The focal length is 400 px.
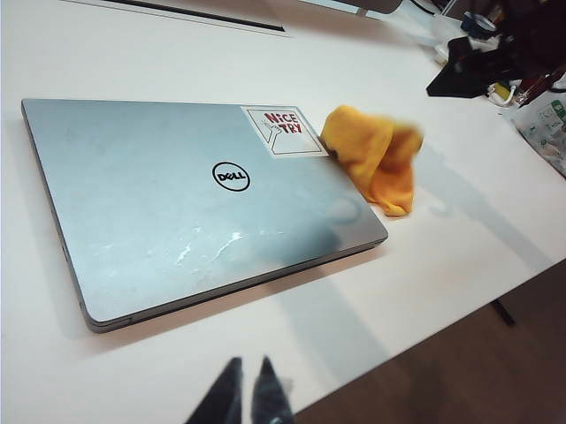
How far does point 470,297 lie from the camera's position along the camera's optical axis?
1.614 ft

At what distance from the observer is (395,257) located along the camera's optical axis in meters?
0.479

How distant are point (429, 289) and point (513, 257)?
0.695ft

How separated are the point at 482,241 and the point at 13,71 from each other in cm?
61.2

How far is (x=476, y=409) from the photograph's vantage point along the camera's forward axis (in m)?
1.310

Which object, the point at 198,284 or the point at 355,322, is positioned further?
the point at 355,322

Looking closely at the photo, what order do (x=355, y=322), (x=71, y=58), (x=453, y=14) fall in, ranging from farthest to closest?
1. (x=453, y=14)
2. (x=71, y=58)
3. (x=355, y=322)

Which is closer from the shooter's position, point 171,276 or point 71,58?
point 171,276

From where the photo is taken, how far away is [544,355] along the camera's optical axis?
1647 mm

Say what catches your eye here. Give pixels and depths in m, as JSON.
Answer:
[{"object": "lid", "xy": [176, 189], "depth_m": 0.371}]

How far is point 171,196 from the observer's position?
1.194ft

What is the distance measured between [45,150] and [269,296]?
227mm

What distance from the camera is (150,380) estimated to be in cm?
28.1

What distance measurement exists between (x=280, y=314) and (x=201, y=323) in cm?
7.3

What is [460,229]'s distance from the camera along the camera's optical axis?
1.911ft

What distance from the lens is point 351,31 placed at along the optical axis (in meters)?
0.898

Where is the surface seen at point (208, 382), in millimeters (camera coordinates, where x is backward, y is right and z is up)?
(-297, -61, -125)

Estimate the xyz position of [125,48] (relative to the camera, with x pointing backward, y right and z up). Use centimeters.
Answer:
(-50.1, -20.6, 20.5)
